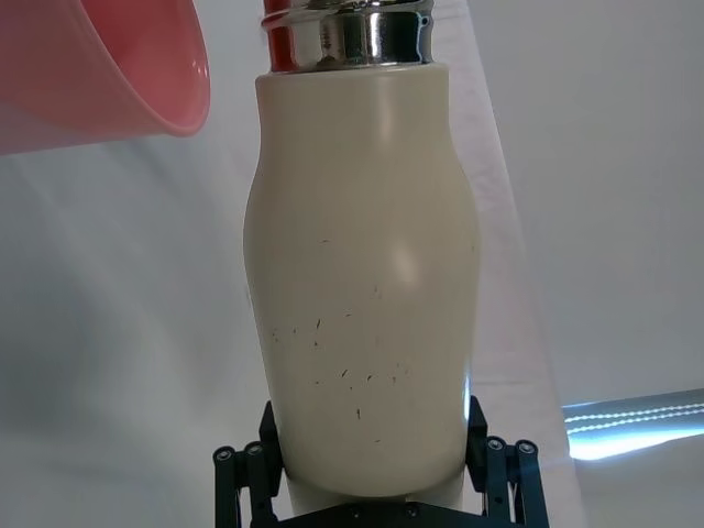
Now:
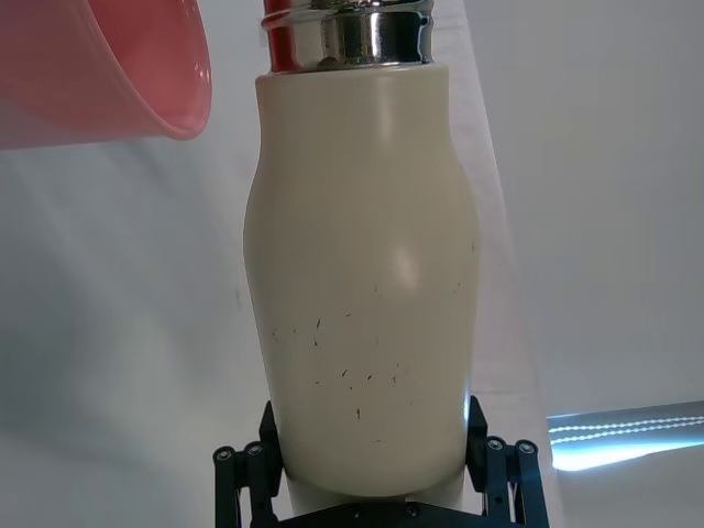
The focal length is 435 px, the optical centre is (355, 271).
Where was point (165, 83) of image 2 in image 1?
[164, 81]
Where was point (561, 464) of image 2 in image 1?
[578, 453]
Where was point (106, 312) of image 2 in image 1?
[116, 314]
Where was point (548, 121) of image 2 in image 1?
[554, 107]
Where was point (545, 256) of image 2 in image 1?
[555, 245]
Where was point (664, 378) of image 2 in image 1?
[682, 364]
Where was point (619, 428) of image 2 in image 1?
[637, 416]
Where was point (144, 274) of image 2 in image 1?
[153, 275]
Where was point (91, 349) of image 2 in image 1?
[103, 350]
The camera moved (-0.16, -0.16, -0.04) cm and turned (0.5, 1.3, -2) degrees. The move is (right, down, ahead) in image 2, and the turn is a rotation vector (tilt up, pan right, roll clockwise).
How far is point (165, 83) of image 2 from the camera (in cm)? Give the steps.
Match in image 1: (164, 81)
Lens distortion: small
Corrected for the turn = (164, 81) rotated by (-0.5, -1.3, 2) degrees = (160, 77)
Shift in y = 77 - 83 = -6 px, too small to triangulate
Estimated depth ≈ 13.0 cm
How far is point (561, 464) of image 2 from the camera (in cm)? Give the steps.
Match in image 1: (578, 453)
Lens distortion: small
Corrected for the turn = (578, 453) rotated by (-0.5, -1.3, 2) degrees = (560, 463)
Shift in x = 560 - 561 = -1 px, too small to triangulate
Estimated depth ≈ 73.4 cm
